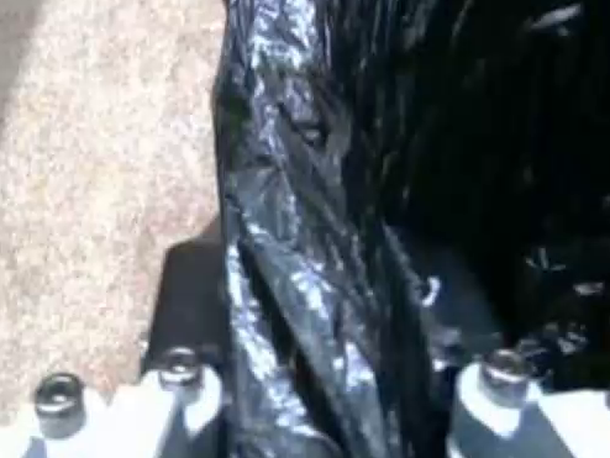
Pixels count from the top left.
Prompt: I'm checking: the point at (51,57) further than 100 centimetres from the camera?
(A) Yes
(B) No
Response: (B) No

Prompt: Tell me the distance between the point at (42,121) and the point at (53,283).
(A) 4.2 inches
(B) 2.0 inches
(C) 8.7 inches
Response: (A) 4.2 inches

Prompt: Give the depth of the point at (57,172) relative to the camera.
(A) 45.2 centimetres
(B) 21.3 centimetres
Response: (A) 45.2 centimetres

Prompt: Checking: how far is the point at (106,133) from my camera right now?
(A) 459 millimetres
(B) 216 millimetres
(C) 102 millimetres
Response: (A) 459 millimetres

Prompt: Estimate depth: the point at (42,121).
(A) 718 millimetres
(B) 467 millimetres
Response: (B) 467 millimetres

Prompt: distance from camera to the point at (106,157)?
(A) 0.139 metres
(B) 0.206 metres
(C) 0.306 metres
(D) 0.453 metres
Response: (D) 0.453 metres

